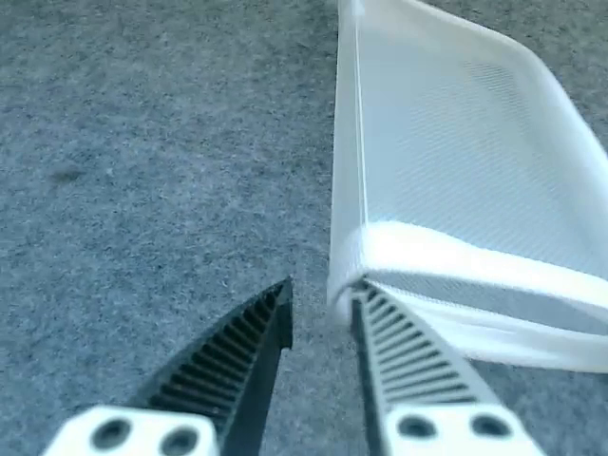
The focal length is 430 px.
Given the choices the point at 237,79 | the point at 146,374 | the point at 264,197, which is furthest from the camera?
the point at 237,79

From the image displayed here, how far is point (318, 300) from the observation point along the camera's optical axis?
228 mm

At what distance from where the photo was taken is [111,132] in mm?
280

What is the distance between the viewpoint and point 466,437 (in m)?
0.071

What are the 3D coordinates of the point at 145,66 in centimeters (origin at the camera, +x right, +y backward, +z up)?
(-10.9, -30.1, 11.3)

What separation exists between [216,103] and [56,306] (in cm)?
15.5

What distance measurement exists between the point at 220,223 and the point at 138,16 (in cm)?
18.7

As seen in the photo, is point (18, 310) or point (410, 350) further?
point (18, 310)

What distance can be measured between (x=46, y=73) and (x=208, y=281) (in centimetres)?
20.2

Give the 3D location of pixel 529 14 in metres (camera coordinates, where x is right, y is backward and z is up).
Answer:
(0.159, -0.300, 0.149)

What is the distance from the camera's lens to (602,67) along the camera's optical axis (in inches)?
10.95

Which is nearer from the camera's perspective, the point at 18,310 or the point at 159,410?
the point at 159,410

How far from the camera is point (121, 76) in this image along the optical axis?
0.299 m

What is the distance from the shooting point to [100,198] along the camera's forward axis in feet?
0.855

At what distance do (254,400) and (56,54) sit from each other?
12.42 inches

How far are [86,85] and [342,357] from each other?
24.9 centimetres

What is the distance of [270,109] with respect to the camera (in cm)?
28.0

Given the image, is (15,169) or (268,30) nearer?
(15,169)

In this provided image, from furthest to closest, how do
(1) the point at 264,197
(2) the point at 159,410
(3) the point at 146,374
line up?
(1) the point at 264,197, (3) the point at 146,374, (2) the point at 159,410

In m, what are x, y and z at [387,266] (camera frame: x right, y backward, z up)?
(0.024, -0.119, -0.011)

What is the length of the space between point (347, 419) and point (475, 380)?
0.443 feet

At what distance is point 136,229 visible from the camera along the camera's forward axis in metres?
0.250

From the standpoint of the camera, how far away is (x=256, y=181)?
25.9cm
